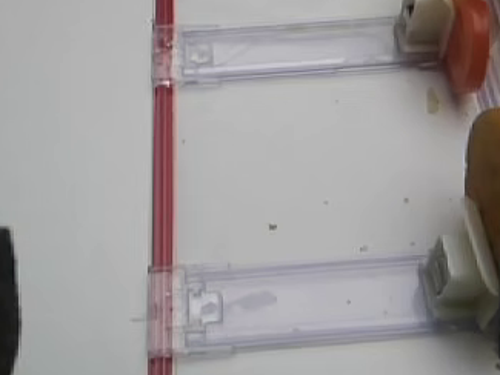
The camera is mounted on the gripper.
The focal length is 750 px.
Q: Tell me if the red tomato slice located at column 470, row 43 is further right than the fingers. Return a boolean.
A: true
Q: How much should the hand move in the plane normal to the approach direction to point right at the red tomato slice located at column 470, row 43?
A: right by 99 millimetres, down by 30 millimetres
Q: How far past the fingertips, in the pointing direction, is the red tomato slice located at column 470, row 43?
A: 223 millimetres
